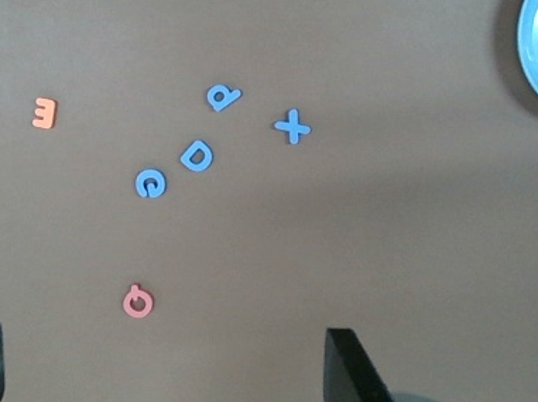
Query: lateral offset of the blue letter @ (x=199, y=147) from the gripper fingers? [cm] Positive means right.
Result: 1
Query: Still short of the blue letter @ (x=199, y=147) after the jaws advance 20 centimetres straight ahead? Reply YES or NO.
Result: YES
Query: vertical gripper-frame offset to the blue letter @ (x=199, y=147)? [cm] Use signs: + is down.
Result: -2
